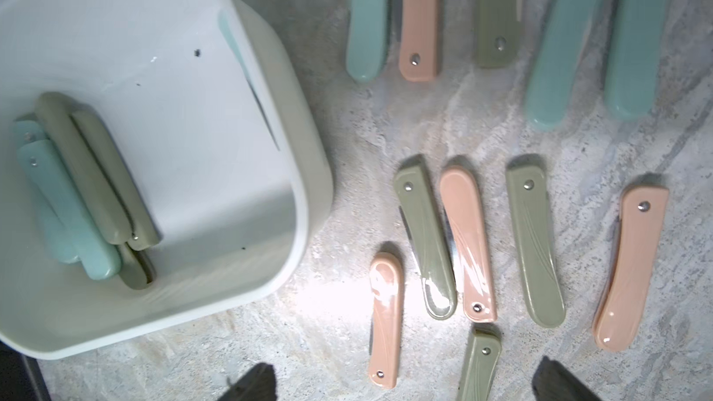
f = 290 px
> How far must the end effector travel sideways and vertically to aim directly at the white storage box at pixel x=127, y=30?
6.8 inches to the left; 3.9 inches up.
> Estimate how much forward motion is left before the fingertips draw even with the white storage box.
5.8 inches.
